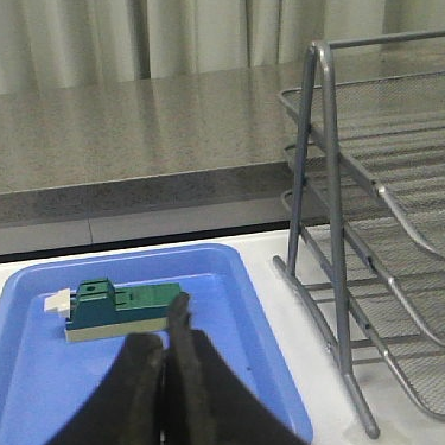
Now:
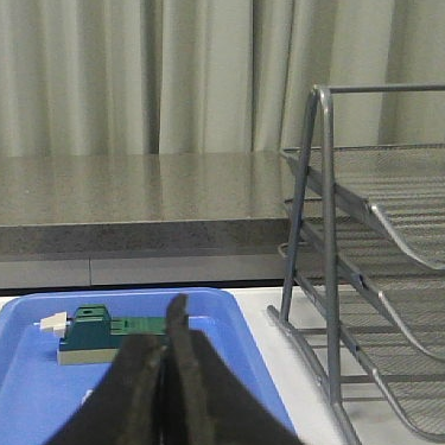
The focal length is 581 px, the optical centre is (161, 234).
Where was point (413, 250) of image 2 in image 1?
[424, 238]
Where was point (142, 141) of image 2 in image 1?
[132, 64]
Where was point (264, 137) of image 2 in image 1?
[261, 49]
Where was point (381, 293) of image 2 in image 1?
[391, 279]
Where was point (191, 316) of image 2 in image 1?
[196, 273]
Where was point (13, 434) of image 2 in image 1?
[29, 428]
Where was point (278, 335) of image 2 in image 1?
[285, 289]
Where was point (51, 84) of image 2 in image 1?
[29, 11]
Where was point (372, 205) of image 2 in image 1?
[379, 187]
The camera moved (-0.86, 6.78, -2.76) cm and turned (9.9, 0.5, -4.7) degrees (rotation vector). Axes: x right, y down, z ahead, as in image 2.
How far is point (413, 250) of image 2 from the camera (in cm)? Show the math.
In image 1: (424, 238)
Lens distortion: small
With the camera's turn undone = (424, 238) rotated by (-9.9, -0.5, 4.7) degrees = (418, 361)
Parallax in y = 361 - 250 = 111 px
Pixels from centre = 361 - 234 = 127 px
Depth = (focal length · move down - pixels from centre · move ahead) / parallax = (581 · 6.78 - 127 · (-2.76)) / 111 = (3939.18 - (-350.52)) / 111 = 4289.7 / 111 = 38.6 cm
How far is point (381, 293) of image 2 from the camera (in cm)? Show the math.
In image 1: (391, 279)
Lens distortion: small
With the camera's turn undone = (391, 279) rotated by (-9.9, -0.5, 4.7) degrees = (384, 401)
Parallax in y = 401 - 293 = 108 px
Pixels from centre = 401 - 234 = 167 px
Depth = (focal length · move down - pixels from centre · move ahead) / parallax = (581 · 6.78 - 167 · (-2.76)) / 108 = (3939.18 - (-460.92)) / 108 = 4400.1 / 108 = 40.7 cm
